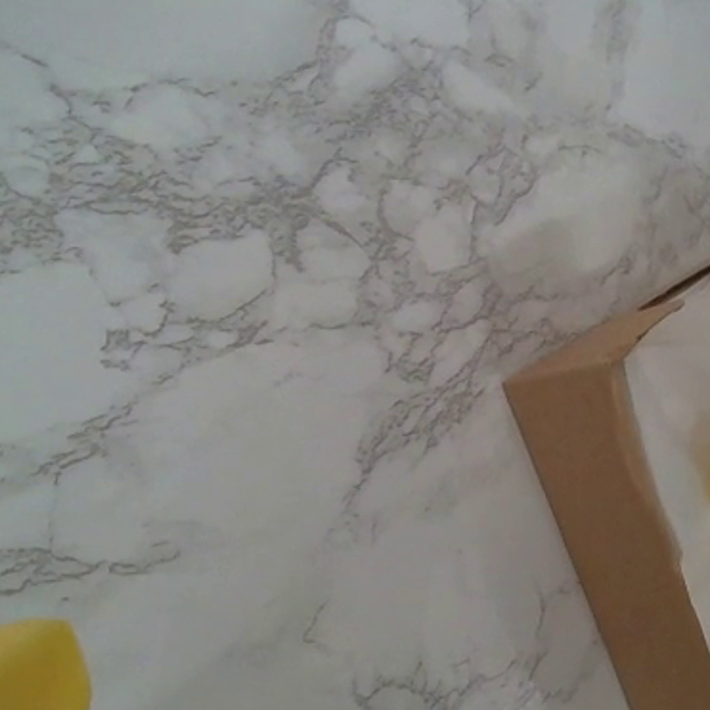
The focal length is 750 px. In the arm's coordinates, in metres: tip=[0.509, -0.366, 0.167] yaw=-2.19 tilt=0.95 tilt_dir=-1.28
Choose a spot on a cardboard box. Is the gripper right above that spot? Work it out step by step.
Cardboard box: pixel (569, 402)
Going straight down, the gripper lands at: (116, 607)
Gap right in the image ≈ 0.147 m
Gap up in the image ≈ 0.076 m
Image right, in the arm's axes = (cos(yaw), sin(yaw)) = (cos(-2.19), sin(-2.19)) = (-0.580, -0.814)
Image up, in the arm's axes = (-sin(yaw), cos(yaw)) = (0.814, -0.580)
Move = gap right × image right + gap up × image up = 0.147 × (-0.580, -0.814) + 0.076 × (0.814, -0.580) = (-0.023, -0.164) m
Target = tip + move = (0.509, -0.366) + (-0.023, -0.164) = (0.486, -0.530) m
Distance to move = √((-0.023)² + (-0.164)²) = 0.166 m
Lined up (within 0.02 m)? 0.166 ≥ 0.02, so no
